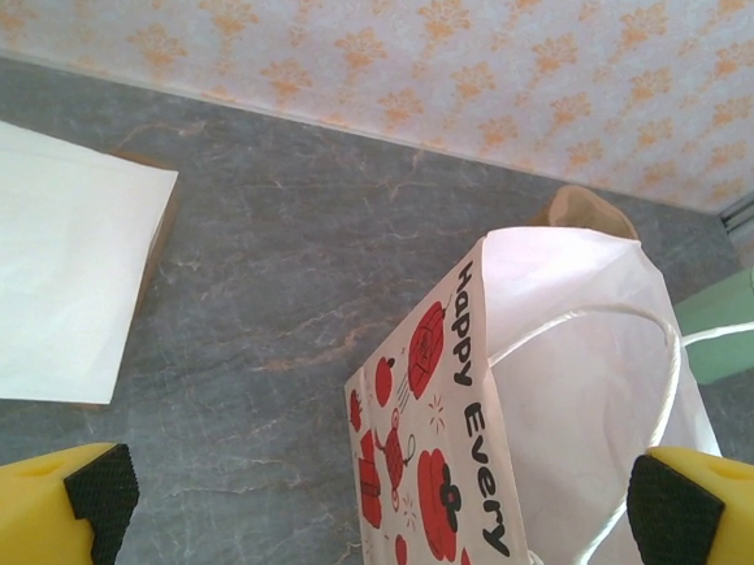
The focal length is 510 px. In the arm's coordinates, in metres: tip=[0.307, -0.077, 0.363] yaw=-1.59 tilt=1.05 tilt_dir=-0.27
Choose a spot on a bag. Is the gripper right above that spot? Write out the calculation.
Bag: at (488, 440)
Spot straight below the gripper: (204, 557)
Error right in the image ≈ 0.089 m
Error up in the image ≈ 0.036 m
Image right, in the arm's axes = (cos(yaw), sin(yaw)) = (cos(-1.59), sin(-1.59)) = (-0.019, -1.000)
Image up, in the arm's axes = (-sin(yaw), cos(yaw)) = (1.000, -0.019)
Move = error right · image right + error up · image up = 0.089 · (-0.019, -1.000) + 0.036 · (1.000, -0.019) = (0.034, -0.090) m
Goal = tip + move = (0.307, -0.077) + (0.034, -0.090) = (0.341, -0.167) m
Distance to move = √(0.034² + (-0.090)²) = 0.096 m
Lined up (within 0.02 m)? 0.096 ≥ 0.02, so no
